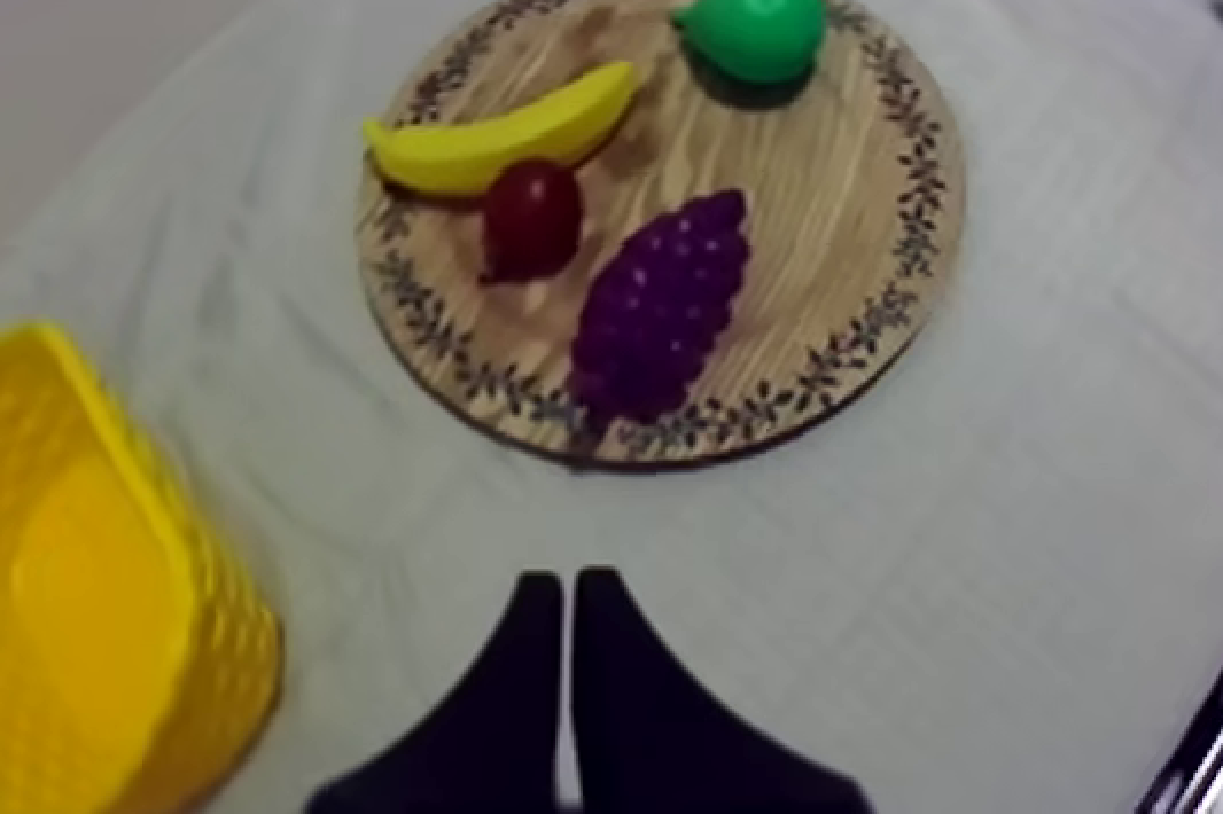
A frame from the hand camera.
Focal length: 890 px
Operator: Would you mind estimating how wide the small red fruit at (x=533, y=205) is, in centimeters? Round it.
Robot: The breadth of the small red fruit at (x=533, y=205) is about 5 cm.
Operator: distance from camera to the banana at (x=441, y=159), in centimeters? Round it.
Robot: The camera sees the banana at (x=441, y=159) at a depth of 45 cm.
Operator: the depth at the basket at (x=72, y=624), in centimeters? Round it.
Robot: Looking through the camera, the basket at (x=72, y=624) is about 44 cm away.
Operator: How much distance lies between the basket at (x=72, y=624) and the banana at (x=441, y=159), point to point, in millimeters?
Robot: Taking depth into account, the basket at (x=72, y=624) and the banana at (x=441, y=159) are 331 mm apart.
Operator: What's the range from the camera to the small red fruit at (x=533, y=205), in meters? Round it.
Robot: In camera coordinates, the small red fruit at (x=533, y=205) has a depth of 0.42 m.
